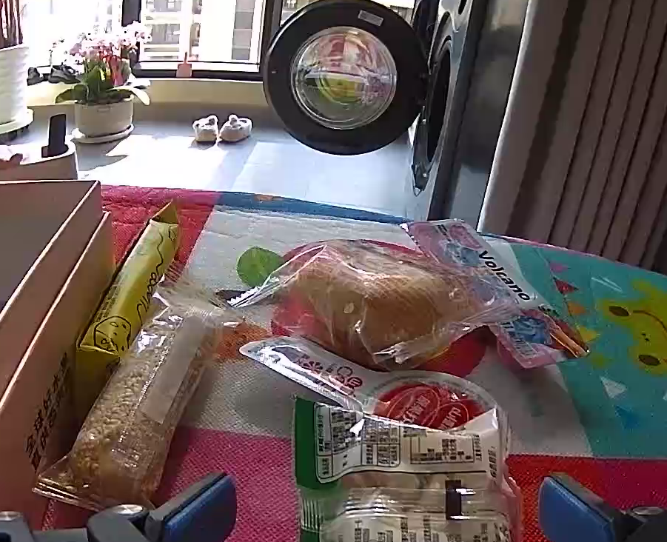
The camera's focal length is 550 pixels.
1. Depth to pixel 647,412, please. Use cm. Format: JSON
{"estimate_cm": 22.8}
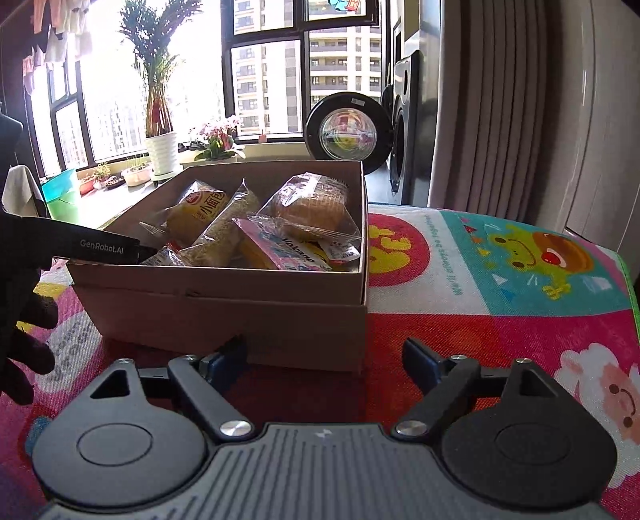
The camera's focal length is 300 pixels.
2. Depth to pixel 385,121, please. Use cm. Format: JSON
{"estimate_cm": 142.0}
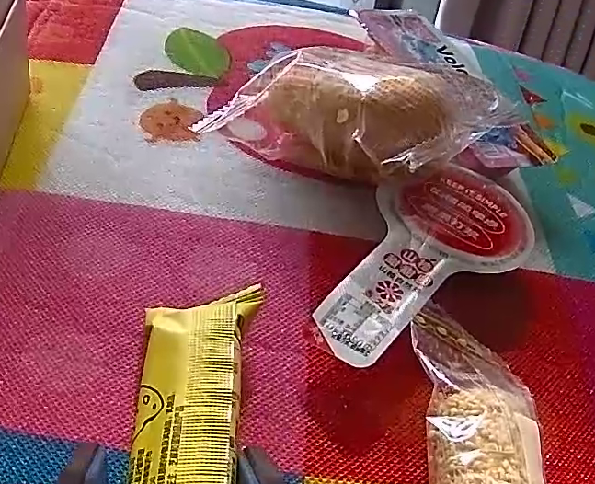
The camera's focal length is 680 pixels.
3. Depth to pixel 58,214, please. Use cm. Format: JSON
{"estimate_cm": 22.5}
